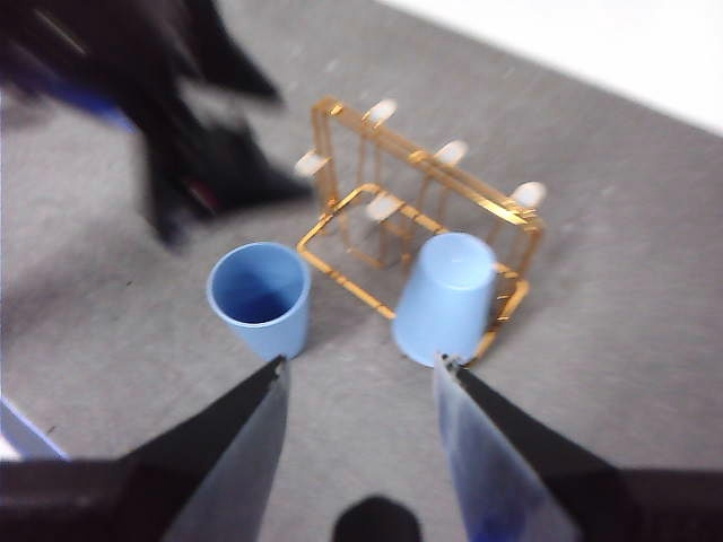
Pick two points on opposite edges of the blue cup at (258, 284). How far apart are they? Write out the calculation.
Actual span ≈ 10.2 cm
Edge pixels: (258, 243), (258, 353)
Span in pixels = 353 - 243 = 110 px
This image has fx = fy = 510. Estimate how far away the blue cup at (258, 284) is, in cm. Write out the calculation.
Distance from the camera = focal length · actual span / span in pixels = 510 · 10.2 / 110 = 47.3 cm
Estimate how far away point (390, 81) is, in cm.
73.4
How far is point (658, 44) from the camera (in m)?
0.653
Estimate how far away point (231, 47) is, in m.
0.262
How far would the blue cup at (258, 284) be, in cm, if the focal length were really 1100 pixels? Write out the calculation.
Distance from the camera = focal length · actual span / span in pixels = 1100 · 10.2 / 110 = 102.0 cm
